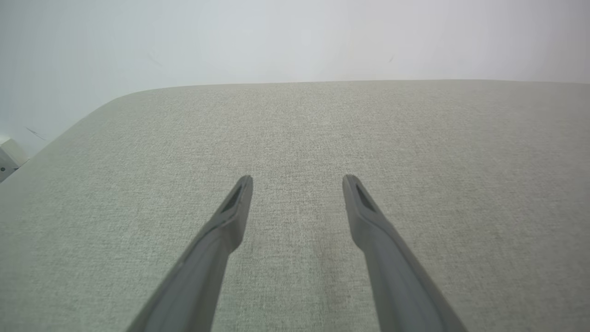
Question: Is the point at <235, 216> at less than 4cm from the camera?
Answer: no

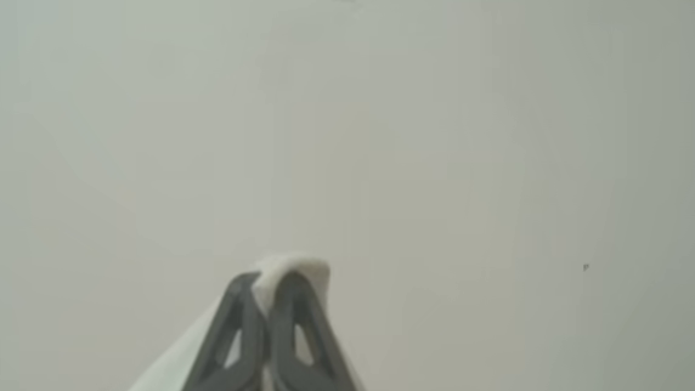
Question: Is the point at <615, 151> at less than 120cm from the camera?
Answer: yes

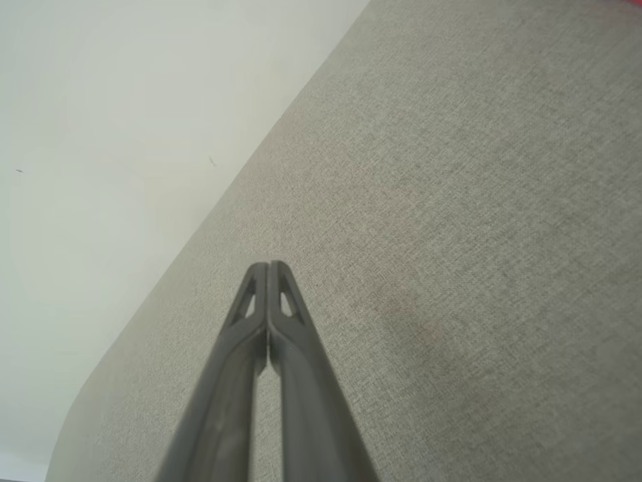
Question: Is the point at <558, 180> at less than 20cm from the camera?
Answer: yes

